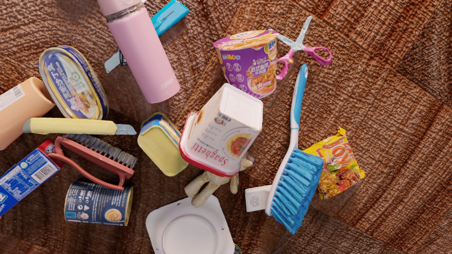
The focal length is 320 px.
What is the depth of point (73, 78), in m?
0.54
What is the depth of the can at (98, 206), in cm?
61.4
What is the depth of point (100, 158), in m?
0.56
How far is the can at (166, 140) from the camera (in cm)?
59.2
